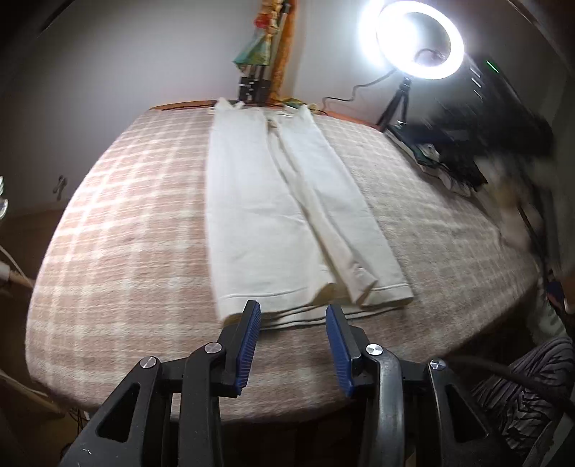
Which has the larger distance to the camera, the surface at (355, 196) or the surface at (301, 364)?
surface at (355, 196)
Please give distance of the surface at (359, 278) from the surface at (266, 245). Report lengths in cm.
8.6
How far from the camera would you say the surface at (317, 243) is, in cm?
21.0
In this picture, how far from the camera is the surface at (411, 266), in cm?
22.0
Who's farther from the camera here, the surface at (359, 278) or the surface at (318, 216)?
surface at (318, 216)
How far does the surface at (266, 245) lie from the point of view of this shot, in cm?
19.4
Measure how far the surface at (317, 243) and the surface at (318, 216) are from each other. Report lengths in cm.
3.5
